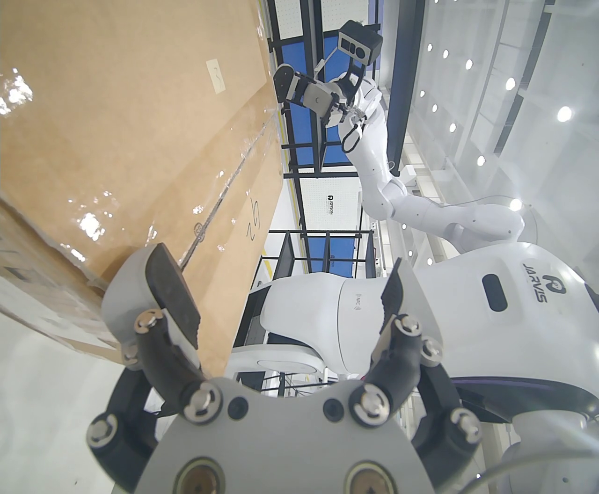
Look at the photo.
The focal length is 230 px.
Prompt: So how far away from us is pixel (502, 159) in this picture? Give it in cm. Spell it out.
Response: Three hundred sixty-seven centimetres.

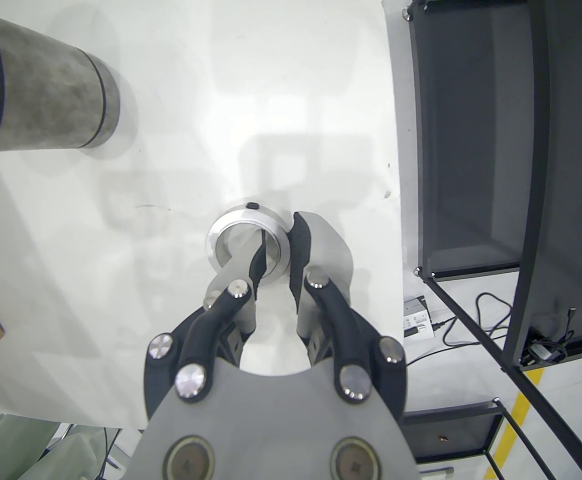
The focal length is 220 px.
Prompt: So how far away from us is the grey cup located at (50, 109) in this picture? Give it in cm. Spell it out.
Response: Eight centimetres.

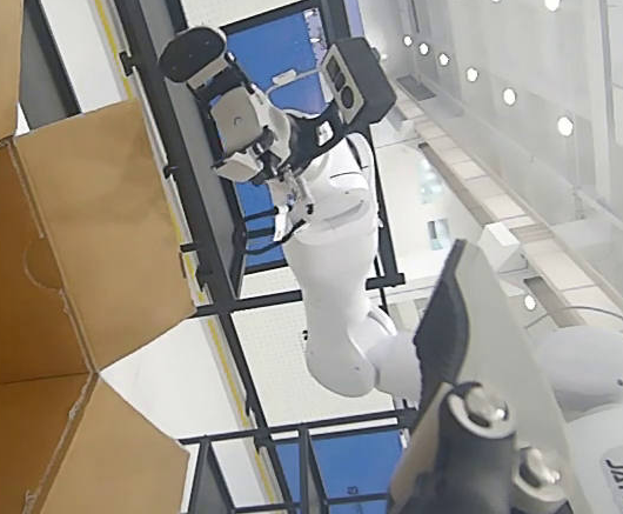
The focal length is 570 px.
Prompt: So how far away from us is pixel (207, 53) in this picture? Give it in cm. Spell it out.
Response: Forty-five centimetres.

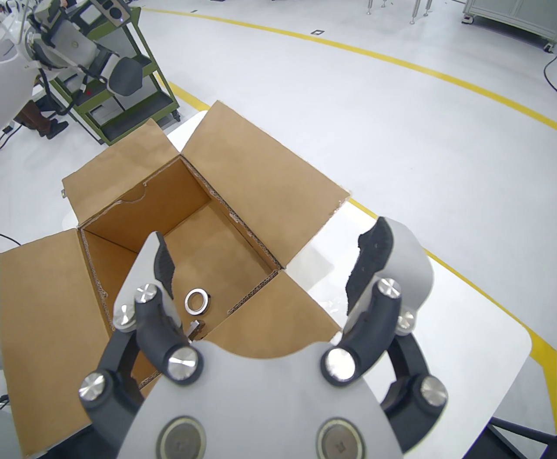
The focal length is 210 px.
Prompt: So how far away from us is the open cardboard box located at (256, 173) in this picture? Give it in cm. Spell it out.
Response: Thirty centimetres.

